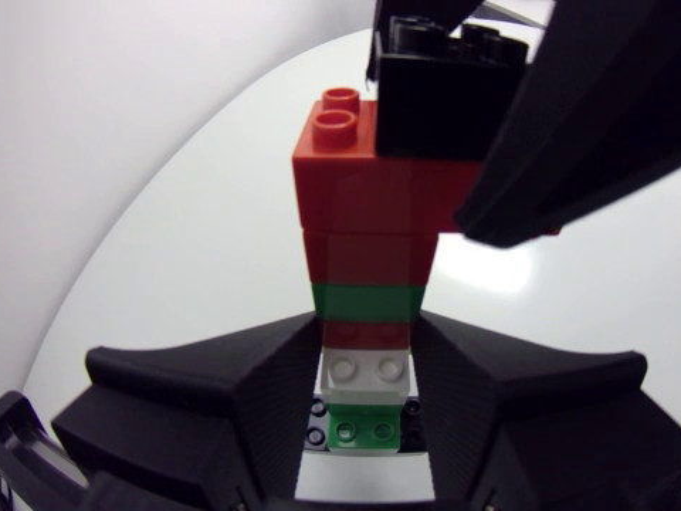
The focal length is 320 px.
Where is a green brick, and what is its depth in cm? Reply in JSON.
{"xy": [376, 304], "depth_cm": 9.0}
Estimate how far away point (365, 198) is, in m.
0.064
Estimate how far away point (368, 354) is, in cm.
10.7
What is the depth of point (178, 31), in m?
0.464
